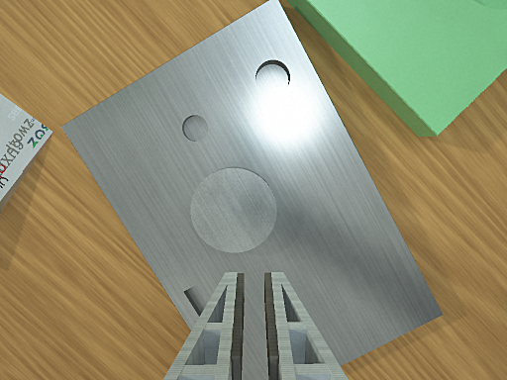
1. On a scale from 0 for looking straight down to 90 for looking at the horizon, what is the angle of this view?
approx. 8 degrees
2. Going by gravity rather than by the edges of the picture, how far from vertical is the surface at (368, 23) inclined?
approx. 90 degrees
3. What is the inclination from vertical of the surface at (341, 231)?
approx. 90 degrees
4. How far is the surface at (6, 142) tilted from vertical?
approx. 81 degrees
